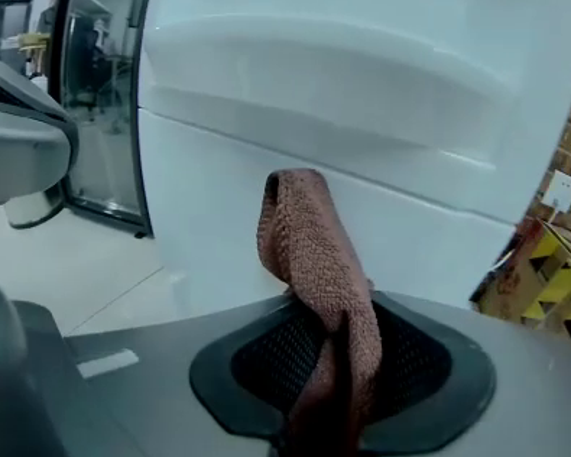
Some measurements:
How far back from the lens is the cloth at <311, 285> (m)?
0.079 metres.
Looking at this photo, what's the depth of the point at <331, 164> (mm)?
97 millimetres.
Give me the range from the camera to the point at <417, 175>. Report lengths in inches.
3.1 inches.
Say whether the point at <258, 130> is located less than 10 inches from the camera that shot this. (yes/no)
Yes.
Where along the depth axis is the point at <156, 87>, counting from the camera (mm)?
143 millimetres.
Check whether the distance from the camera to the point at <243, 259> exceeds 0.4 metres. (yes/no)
No.
